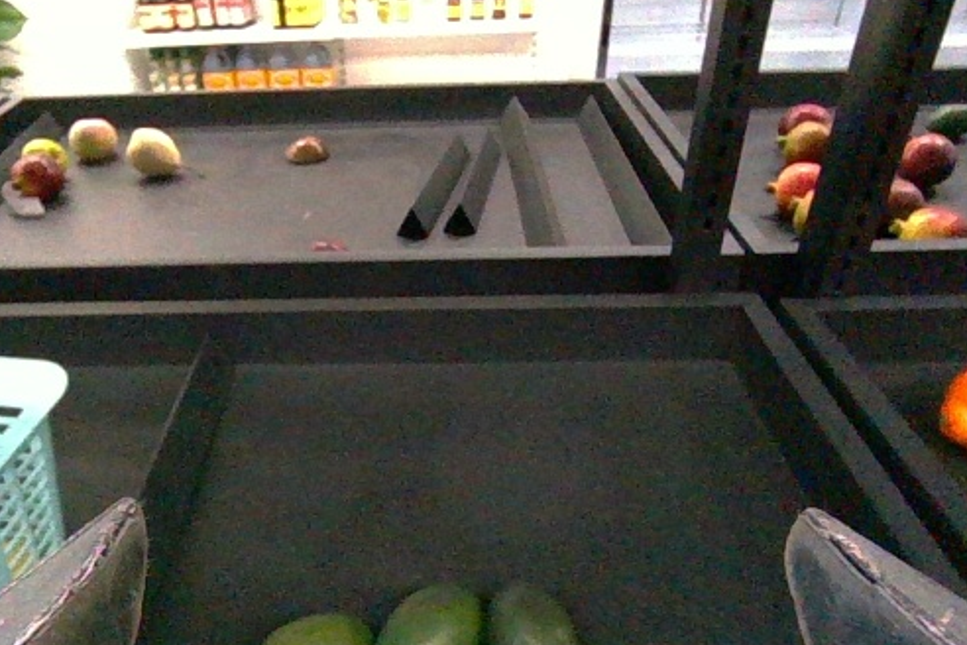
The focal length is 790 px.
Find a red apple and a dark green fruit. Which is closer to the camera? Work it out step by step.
Red apple: at (36, 175), depth ≈ 127.8 cm
Dark green fruit: at (429, 638), depth ≈ 52.2 cm
Depths: 52.2 < 127.8
Closer: dark green fruit
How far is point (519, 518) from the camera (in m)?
0.659
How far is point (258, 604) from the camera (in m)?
0.583
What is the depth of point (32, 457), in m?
0.508
